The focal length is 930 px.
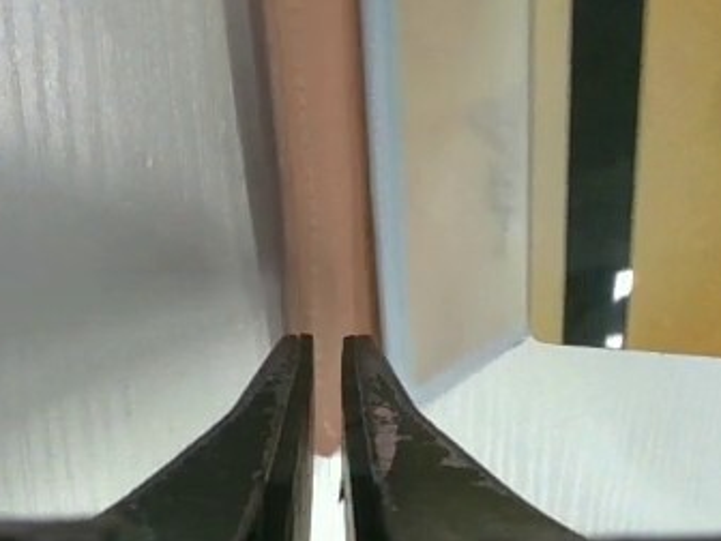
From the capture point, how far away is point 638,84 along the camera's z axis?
0.164 m

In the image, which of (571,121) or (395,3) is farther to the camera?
(571,121)

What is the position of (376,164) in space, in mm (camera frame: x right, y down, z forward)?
(3, -18, 153)

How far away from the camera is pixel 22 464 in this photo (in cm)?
14.0

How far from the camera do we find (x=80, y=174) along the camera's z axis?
0.130 metres

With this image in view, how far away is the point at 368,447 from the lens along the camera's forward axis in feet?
0.316

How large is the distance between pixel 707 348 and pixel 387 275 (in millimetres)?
68

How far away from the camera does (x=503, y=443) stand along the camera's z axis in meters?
0.219

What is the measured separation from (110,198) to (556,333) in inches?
3.84

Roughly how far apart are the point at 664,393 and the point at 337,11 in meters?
0.164

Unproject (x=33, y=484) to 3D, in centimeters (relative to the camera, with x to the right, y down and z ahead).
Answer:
(-5.1, 3.3, 14.3)

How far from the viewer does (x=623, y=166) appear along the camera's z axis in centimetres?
17.1

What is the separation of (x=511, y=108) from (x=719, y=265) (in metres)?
0.049

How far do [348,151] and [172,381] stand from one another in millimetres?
48

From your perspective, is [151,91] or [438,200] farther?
[438,200]

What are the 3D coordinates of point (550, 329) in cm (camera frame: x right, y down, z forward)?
(3.9, 1.2, 19.0)

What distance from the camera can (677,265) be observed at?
0.581 ft

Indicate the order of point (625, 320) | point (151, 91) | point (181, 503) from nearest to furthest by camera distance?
point (181, 503) → point (151, 91) → point (625, 320)

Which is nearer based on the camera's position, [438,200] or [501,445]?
[438,200]

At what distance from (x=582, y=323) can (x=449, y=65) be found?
0.062 m

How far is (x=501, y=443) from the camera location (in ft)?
0.716

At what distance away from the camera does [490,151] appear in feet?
0.554

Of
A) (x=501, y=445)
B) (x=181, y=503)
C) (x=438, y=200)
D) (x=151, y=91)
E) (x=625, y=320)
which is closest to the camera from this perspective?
(x=181, y=503)
